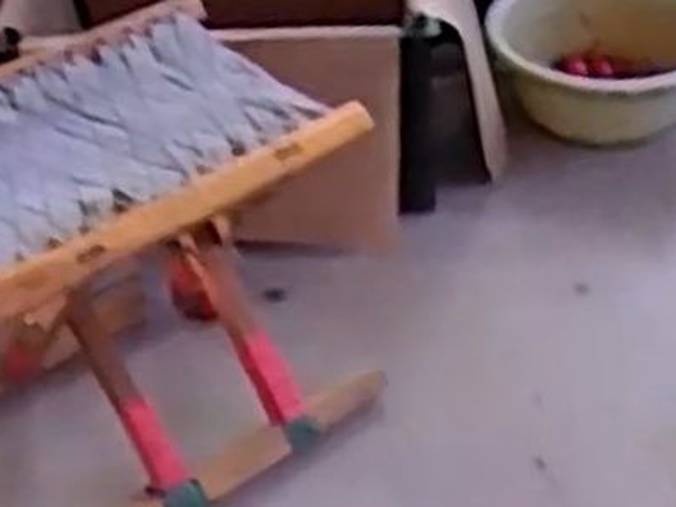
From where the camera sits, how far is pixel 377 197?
49.36 inches

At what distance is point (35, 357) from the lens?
111.3 centimetres

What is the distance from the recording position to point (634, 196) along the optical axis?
4.279 feet

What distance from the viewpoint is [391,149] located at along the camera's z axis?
121.7 centimetres

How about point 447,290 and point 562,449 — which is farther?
point 447,290

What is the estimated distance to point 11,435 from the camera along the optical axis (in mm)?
1085

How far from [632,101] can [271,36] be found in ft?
1.260

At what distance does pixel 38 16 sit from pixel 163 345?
0.420 m

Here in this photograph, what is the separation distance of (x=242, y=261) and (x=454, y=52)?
0.331 meters

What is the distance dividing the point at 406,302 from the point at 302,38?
259mm

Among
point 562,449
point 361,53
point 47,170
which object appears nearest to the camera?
point 47,170

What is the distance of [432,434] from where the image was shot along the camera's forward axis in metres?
1.086

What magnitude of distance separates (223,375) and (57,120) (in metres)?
0.299

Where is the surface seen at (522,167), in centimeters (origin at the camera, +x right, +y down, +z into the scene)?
(19.6, -9.2, 137.0)

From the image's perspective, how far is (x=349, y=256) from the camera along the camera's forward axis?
123.9 centimetres

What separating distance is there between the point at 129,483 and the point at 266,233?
0.326 meters

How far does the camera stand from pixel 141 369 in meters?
1.153

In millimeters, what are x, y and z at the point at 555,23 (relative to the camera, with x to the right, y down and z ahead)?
(245, -260, 1455)

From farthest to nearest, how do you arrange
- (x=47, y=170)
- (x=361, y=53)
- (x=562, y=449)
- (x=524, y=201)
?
(x=524, y=201) > (x=361, y=53) > (x=562, y=449) > (x=47, y=170)

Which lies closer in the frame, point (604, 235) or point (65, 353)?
point (65, 353)

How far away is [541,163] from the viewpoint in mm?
1371

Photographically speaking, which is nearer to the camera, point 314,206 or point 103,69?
point 103,69

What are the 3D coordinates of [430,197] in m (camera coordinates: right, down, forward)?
(0.093, -0.056, 1.304)
